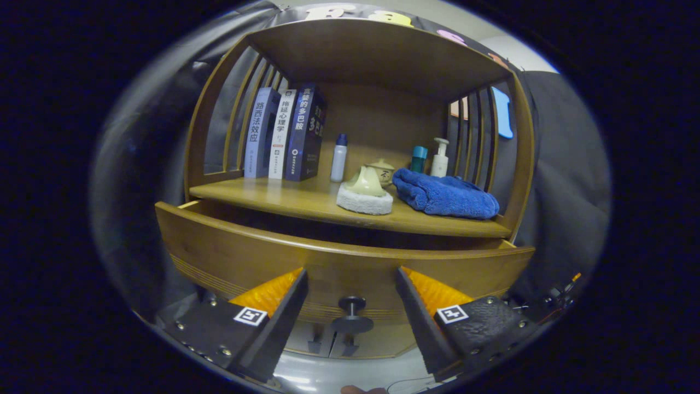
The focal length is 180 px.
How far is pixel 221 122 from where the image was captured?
17.12 inches

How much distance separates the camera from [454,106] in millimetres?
422

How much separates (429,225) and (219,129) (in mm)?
694

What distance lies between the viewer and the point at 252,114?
0.303 metres

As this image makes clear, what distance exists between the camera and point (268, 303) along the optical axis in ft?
0.270

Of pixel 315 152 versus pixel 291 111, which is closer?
pixel 291 111

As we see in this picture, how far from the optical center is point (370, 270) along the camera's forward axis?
0.461ft

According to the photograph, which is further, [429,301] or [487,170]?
[487,170]

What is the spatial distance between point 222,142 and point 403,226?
2.135 feet

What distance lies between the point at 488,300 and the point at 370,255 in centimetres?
9.9

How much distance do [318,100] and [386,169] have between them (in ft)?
0.868

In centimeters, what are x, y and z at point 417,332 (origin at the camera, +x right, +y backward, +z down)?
(3.5, -7.1, 8.3)

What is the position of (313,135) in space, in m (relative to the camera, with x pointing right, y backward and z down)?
(-0.101, -0.405, -0.193)

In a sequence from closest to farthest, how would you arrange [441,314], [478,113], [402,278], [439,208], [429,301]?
1. [441,314]
2. [429,301]
3. [402,278]
4. [439,208]
5. [478,113]

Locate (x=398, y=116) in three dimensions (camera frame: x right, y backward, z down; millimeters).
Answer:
(138, -482, -313)

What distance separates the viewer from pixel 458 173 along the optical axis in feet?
1.391

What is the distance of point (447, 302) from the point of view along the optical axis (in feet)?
0.267

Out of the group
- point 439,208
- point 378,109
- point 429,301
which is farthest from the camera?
point 378,109

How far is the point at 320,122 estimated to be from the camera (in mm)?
435

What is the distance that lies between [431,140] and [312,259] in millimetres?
541

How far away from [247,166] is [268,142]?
0.257 ft

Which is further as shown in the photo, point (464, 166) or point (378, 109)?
point (378, 109)

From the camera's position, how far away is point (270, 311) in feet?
0.245
